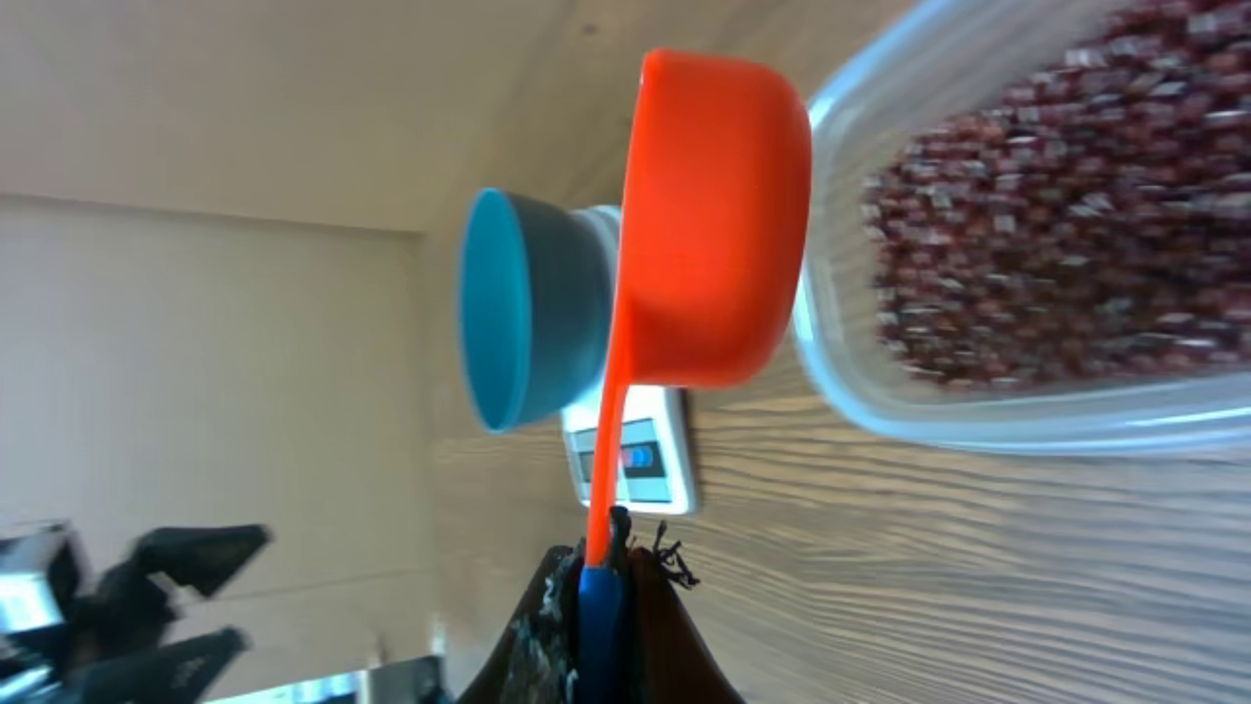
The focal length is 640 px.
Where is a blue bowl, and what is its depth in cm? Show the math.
Location: (536, 276)
Edge pixels: (535, 202), (535, 419)
Span in pixels = 419 - 202 = 217 px
True span ≈ 13.5 cm
Depth = focal length × true span / span in pixels = 640 × 13.5 / 217 = 39.8 cm
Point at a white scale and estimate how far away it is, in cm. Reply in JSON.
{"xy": [653, 468], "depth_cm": 41.2}
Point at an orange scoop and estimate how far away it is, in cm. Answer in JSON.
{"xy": [718, 169], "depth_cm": 9.4}
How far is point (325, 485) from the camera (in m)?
1.089
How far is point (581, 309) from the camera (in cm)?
38.8
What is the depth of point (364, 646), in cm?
110.6
